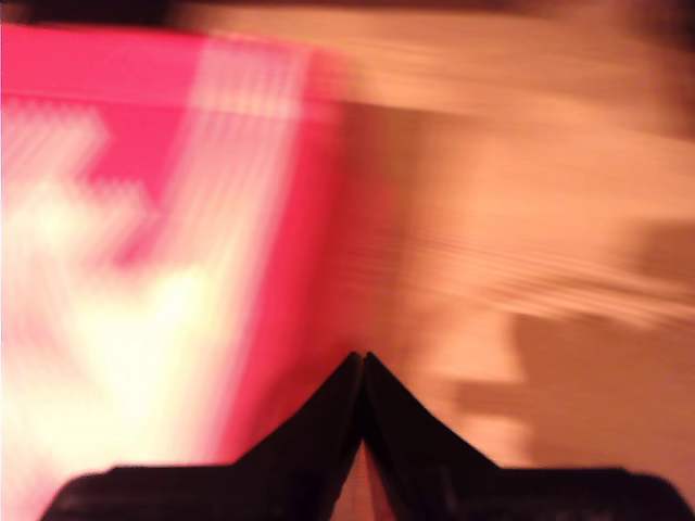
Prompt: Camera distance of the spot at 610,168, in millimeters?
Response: 251 mm.

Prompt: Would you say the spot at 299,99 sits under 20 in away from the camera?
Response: Yes.

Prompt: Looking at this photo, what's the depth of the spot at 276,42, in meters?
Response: 0.328 m.

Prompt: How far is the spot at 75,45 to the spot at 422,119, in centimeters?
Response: 17.5 cm.

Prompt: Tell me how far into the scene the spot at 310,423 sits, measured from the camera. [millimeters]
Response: 91 mm.

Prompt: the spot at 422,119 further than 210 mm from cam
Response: Yes.

